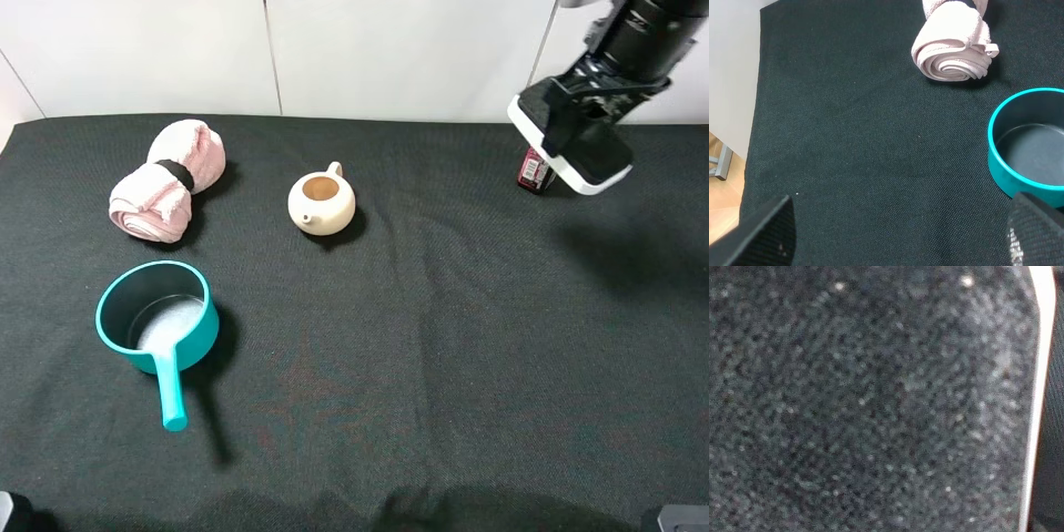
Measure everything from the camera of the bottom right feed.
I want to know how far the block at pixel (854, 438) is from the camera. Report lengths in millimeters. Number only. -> 84
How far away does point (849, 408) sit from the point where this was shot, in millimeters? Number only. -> 82
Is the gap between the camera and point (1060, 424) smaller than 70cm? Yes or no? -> Yes.
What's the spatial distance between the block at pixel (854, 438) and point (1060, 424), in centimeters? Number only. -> 23.1
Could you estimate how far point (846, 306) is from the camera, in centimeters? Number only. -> 7.7
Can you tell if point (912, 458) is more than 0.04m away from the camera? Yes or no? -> Yes.
